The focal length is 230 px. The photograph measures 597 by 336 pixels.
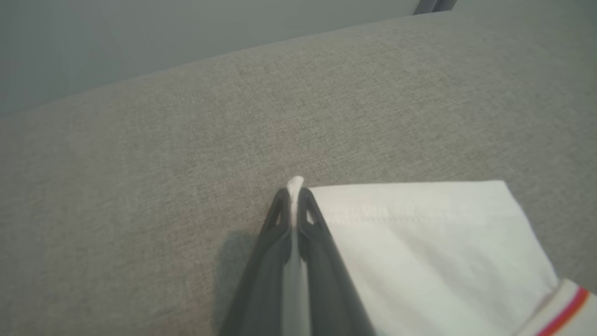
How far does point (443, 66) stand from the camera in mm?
154

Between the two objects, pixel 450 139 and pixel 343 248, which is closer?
pixel 343 248

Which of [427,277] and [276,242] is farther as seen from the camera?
[427,277]

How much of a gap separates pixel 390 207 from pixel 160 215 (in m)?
0.100

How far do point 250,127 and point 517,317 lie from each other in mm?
145

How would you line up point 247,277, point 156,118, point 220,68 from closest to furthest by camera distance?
point 247,277
point 156,118
point 220,68

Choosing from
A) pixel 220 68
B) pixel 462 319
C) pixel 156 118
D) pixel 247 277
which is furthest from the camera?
pixel 220 68

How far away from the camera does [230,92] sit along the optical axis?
12.7 cm

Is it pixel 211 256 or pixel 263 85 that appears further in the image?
pixel 263 85

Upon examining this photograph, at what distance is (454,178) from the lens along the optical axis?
116 millimetres

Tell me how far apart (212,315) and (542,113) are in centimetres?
22.7

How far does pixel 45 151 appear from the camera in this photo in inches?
4.05

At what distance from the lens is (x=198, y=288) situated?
8.5cm

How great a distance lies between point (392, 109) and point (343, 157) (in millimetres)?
46

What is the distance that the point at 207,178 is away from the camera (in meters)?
0.102

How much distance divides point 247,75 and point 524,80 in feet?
0.651

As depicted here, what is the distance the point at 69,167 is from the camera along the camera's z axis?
0.100 metres

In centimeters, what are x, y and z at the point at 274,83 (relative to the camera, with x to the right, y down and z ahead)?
(-1.5, -5.6, 13.2)

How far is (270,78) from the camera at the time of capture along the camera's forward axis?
134 millimetres

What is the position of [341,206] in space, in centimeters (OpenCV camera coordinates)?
(1.9, 1.2, 10.4)

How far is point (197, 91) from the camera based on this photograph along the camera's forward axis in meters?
0.126

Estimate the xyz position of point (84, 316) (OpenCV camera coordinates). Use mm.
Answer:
(-77, 49, 77)

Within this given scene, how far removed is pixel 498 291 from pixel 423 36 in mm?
175
